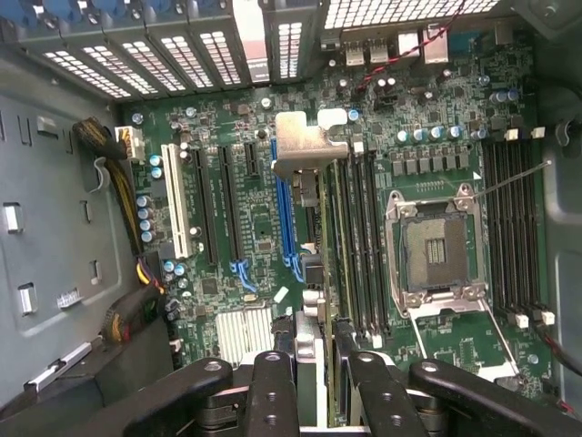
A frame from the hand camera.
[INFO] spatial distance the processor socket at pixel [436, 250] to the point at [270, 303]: 14 cm
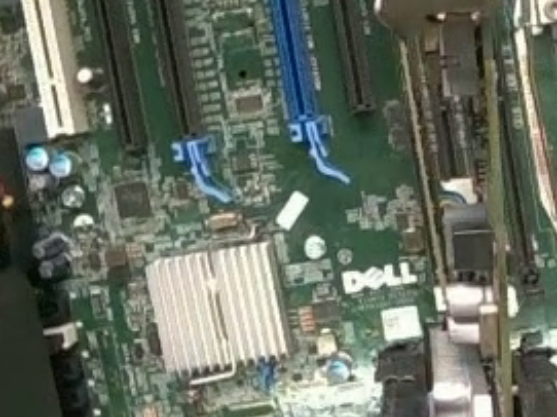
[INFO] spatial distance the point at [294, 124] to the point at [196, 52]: 5 cm
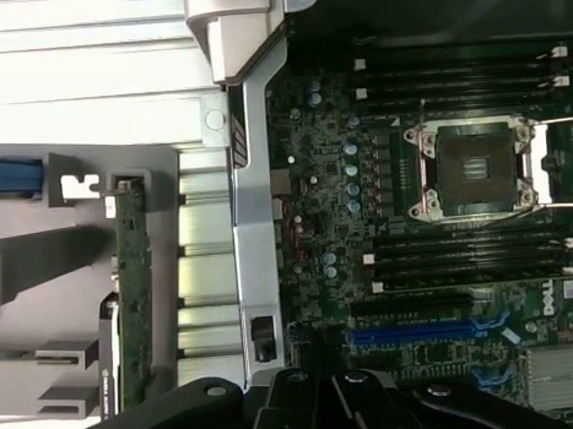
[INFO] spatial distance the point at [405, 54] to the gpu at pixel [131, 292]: 25 cm
